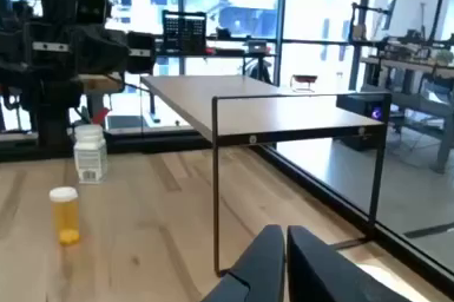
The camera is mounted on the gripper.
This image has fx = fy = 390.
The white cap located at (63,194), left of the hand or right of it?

left

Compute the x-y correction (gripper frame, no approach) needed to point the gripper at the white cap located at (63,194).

0.216 m left / 0.101 m down.

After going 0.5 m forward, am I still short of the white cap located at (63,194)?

Nope.

